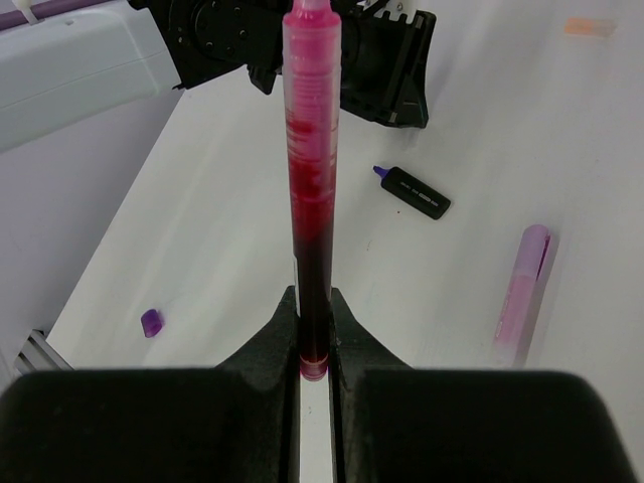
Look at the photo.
Input: Jaw opening for the light purple plastic cap near <535, 238>? In cm, please.
Output: 2 centimeters
Input: From where this photo was taken, how far away is the light purple plastic cap near <535, 238>? In cm, please.
Output: 31 centimeters
